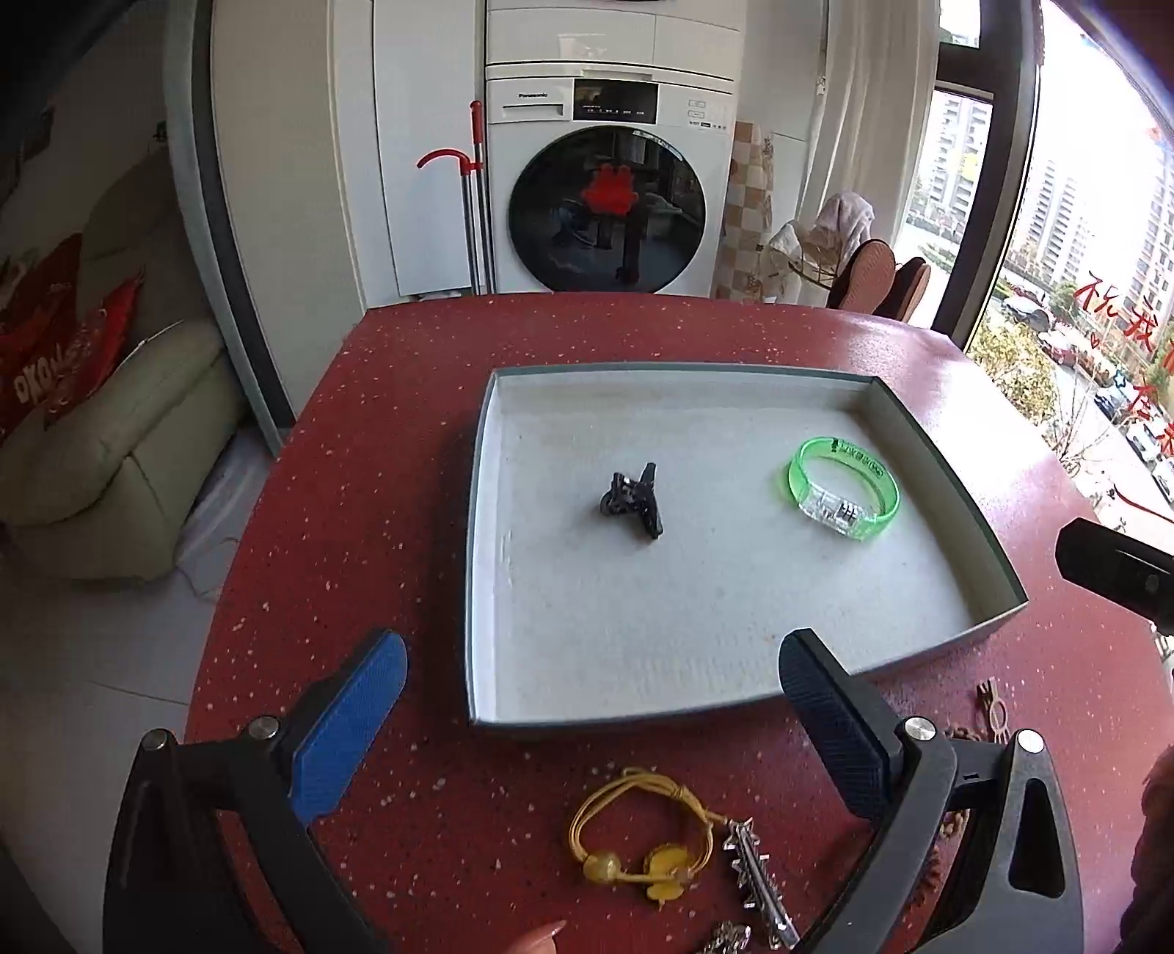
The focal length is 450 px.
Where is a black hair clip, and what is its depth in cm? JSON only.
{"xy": [629, 494], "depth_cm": 22.6}
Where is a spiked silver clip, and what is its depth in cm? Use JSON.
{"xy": [739, 842], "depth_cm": 12.9}
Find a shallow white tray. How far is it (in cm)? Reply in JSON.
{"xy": [588, 621], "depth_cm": 19.8}
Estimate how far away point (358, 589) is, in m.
0.208
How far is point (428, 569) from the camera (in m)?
0.218
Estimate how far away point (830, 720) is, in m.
0.077
